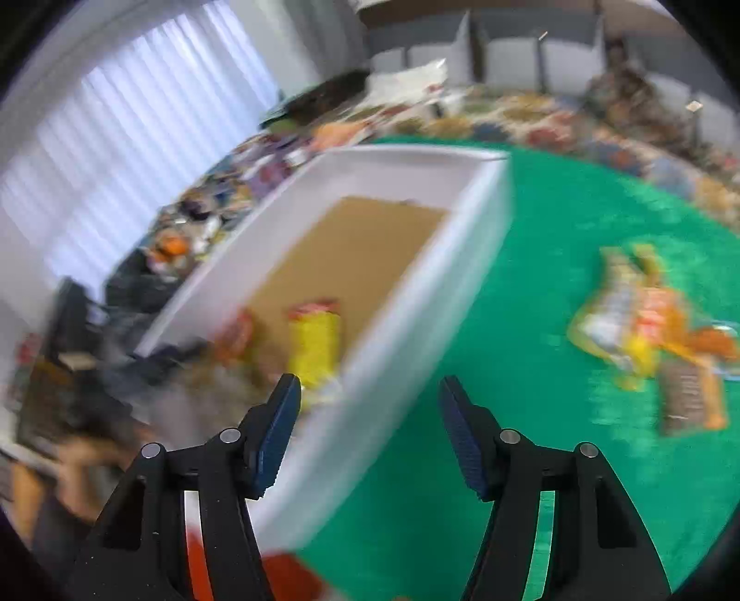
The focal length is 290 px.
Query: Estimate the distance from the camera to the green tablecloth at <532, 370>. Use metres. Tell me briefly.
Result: It's about 0.226 m away.
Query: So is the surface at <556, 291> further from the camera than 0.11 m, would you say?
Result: Yes.
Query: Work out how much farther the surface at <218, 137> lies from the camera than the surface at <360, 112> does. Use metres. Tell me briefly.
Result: 0.989 m, approximately.
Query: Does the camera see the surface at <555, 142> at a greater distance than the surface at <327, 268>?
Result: Yes.
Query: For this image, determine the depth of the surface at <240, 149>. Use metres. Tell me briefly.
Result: 1.107 m from the camera.
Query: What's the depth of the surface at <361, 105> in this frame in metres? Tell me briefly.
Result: 1.142 m.
